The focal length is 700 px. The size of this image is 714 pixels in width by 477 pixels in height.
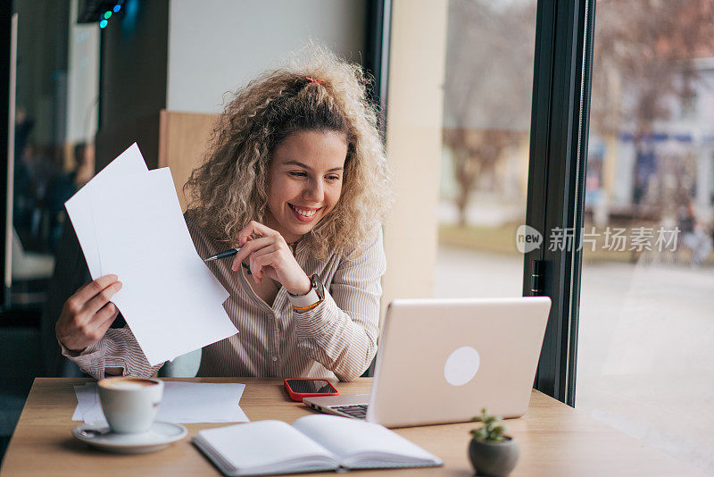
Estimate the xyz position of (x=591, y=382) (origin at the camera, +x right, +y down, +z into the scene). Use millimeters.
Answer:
(519, 319, 1559)

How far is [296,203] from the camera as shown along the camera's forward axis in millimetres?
1615

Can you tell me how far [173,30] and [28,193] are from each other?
2.21 m

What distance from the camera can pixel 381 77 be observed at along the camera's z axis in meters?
2.69

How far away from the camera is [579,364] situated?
62.4 inches

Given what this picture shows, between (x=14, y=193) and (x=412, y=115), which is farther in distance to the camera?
(x=14, y=193)

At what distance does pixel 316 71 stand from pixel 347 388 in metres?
0.81

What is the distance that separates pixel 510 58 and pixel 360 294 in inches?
32.3

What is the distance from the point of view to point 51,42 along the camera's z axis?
14.2ft

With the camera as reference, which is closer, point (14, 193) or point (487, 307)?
point (487, 307)

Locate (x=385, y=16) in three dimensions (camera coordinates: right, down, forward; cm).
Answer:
(11, -84, 266)

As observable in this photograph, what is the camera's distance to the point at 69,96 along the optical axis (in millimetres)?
4488

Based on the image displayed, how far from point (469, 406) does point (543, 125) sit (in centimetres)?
79

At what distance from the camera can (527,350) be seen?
3.84ft

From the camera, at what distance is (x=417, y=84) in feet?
8.55

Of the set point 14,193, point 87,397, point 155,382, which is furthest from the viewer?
point 14,193

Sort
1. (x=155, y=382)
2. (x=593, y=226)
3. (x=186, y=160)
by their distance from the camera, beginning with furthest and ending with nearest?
1. (x=186, y=160)
2. (x=593, y=226)
3. (x=155, y=382)

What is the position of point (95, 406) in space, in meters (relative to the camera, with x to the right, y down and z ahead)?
(-0.43, 0.28, 1.16)

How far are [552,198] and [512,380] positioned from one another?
1.93ft

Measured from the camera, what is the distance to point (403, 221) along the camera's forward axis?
2.66 metres

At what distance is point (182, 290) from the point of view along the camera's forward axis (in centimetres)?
123

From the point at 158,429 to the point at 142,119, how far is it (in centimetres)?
202

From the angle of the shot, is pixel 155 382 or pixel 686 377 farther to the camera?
pixel 686 377
